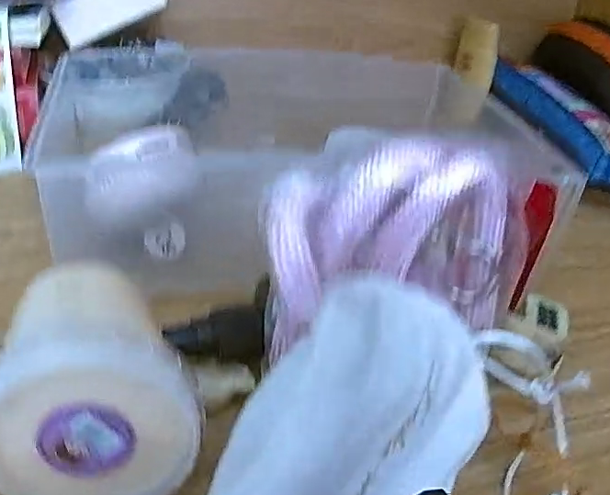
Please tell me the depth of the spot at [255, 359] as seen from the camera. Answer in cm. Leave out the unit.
20.4

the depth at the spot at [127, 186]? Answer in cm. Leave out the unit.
20.6

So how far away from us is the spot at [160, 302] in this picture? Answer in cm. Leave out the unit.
24.5

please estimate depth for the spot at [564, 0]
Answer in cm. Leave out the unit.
51.1

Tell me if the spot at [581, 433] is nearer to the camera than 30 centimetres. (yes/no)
yes

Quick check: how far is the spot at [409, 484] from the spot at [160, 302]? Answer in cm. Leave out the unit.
14.4

